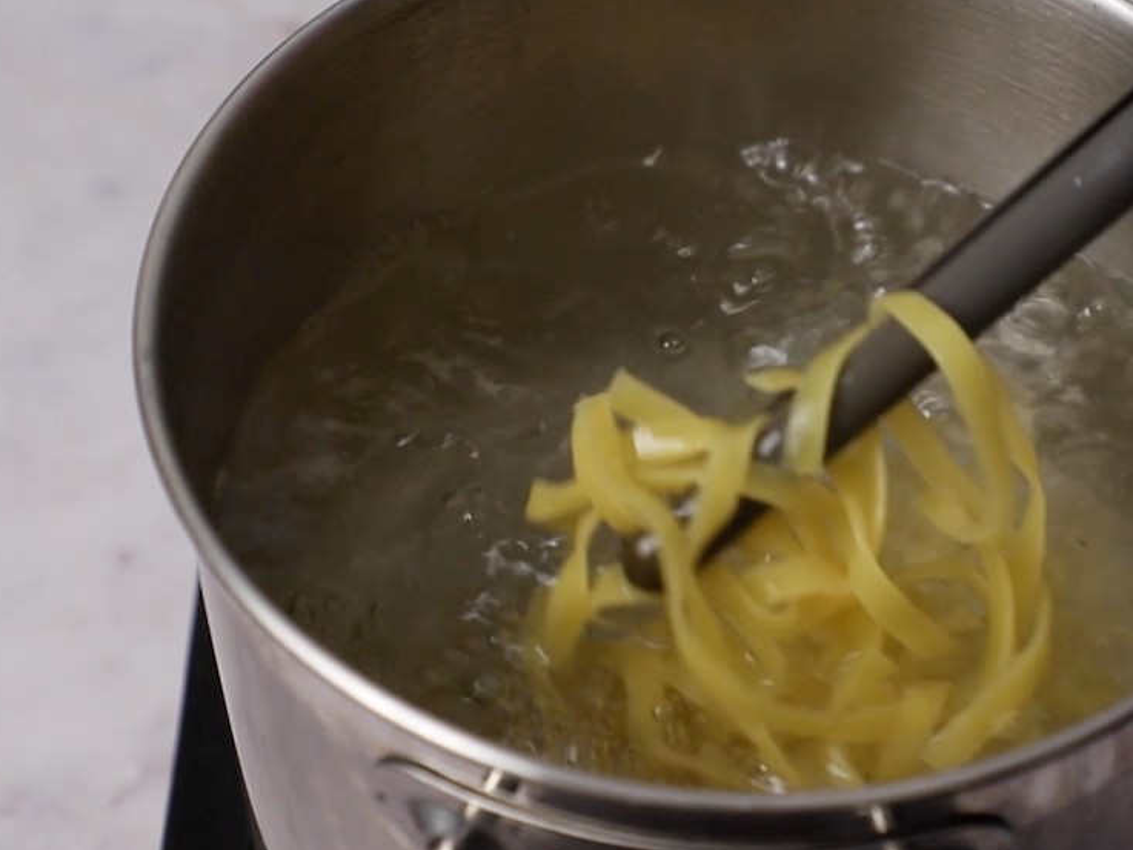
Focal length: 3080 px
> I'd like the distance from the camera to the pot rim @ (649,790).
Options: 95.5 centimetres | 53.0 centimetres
53.0 centimetres
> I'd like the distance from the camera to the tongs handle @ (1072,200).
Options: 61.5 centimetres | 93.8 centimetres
61.5 centimetres
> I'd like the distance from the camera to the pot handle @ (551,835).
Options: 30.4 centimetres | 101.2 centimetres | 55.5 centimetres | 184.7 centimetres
55.5 centimetres
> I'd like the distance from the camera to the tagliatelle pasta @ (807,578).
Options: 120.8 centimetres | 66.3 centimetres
66.3 centimetres
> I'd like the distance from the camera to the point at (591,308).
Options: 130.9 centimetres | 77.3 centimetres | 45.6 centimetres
77.3 centimetres
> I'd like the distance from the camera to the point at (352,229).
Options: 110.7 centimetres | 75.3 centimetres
75.3 centimetres
